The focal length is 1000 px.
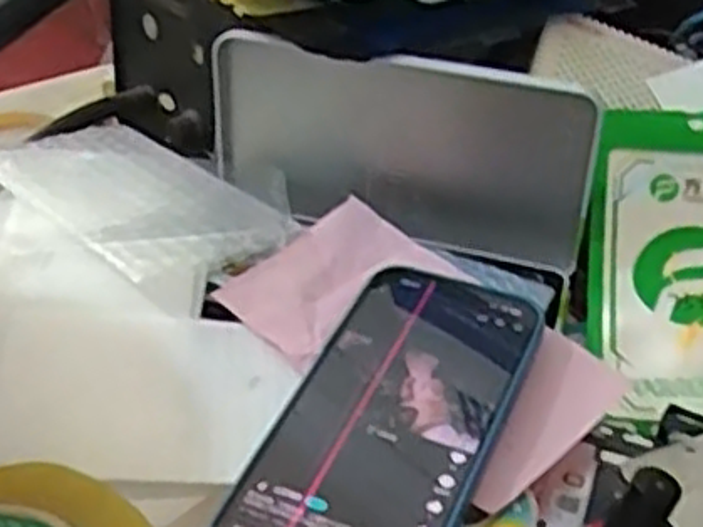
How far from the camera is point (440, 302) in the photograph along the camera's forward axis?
434 mm

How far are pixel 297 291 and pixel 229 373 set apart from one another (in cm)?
5.6

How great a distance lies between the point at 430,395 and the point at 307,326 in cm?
7.0

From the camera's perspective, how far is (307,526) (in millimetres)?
357

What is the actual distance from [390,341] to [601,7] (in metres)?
0.249

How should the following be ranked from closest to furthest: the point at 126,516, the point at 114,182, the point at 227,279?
1. the point at 126,516
2. the point at 227,279
3. the point at 114,182

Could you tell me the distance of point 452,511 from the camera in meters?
0.357

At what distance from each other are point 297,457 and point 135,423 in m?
0.066

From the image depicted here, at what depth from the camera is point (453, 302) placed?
434mm

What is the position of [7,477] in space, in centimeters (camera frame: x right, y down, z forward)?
(-12.0, 7.5, 35.3)

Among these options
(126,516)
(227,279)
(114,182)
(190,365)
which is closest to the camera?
(126,516)

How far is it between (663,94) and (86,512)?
36.1cm

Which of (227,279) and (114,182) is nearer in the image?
(227,279)

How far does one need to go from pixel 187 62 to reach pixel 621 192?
269 mm

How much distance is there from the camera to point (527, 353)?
0.413m

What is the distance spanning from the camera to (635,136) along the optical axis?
1.632 feet

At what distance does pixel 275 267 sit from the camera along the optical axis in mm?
468

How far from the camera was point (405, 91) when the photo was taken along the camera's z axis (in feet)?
1.574

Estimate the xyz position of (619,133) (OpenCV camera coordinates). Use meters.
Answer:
(0.134, -0.065, 0.498)

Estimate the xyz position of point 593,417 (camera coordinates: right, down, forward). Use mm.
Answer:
(98, 63, 407)

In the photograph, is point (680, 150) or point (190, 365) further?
point (680, 150)

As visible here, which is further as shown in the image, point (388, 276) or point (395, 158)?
point (395, 158)

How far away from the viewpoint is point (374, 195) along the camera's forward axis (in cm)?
51.8
